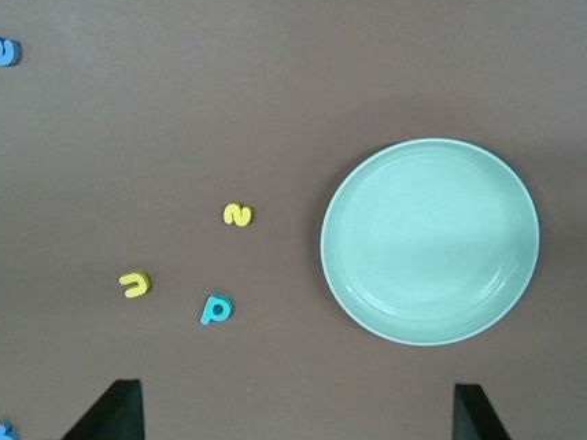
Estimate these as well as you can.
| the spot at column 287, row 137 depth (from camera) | 19.1 inches |
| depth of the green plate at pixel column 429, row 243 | 19.5 inches |
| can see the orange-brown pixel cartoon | no |
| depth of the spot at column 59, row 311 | 21.8 inches |
